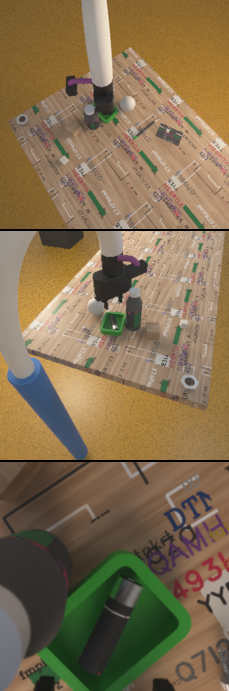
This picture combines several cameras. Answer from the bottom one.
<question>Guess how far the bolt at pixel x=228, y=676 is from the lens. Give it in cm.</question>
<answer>22.7</answer>
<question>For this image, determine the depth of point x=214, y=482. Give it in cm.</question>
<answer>20.9</answer>
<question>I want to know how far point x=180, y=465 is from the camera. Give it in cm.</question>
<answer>20.4</answer>
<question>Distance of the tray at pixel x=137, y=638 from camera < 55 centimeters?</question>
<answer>Yes</answer>
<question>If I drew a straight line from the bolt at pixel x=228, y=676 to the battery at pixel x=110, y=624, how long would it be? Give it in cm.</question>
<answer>9.3</answer>
